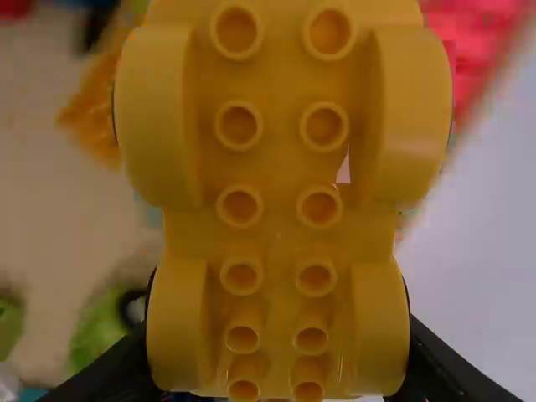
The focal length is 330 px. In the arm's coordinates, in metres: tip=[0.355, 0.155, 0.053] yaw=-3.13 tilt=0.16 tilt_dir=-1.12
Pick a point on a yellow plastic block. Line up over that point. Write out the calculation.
Yellow plastic block: at (244, 100)
Going straight down, the gripper lands at: (276, 322)
Offset right in the picture ~ -0.004 m
Offset up in the picture ~ 0.061 m
Picture right, in the arm's axes = (cos(yaw), sin(yaw)) = (cos(-3.13), sin(-3.13)) = (-1.000, -0.012)
Picture up, in the arm's axes = (-sin(yaw), cos(yaw)) = (0.012, -1.000)
Move = offset right * picture right + offset up * picture up = -0.004 * (-1.000, -0.012) + 0.061 * (0.012, -1.000) = (0.005, -0.061) m
Target = tip + move = (0.355, 0.155) + (0.005, -0.061) = (0.360, 0.094) m
Distance to move = sqrt(0.005**2 + (-0.061)**2) = 0.061 m
Lined up before moving (within 0.02 m)? 0.061 >= 0.02, so no
